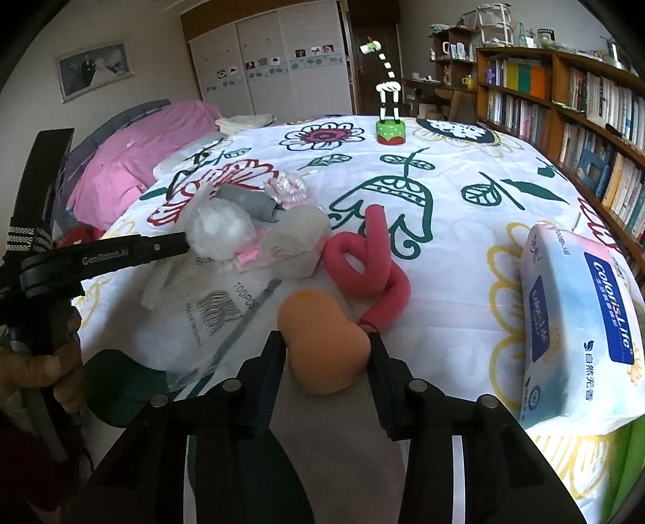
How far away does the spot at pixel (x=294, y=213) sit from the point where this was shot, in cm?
around 16.8cm
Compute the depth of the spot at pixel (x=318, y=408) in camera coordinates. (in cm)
around 11.3cm
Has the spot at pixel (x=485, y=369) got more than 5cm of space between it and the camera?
yes
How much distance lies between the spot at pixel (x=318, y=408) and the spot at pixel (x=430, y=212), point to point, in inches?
around 7.1in
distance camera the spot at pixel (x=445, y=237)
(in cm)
around 17.9cm
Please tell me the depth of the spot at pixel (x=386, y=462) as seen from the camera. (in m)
around 0.089m
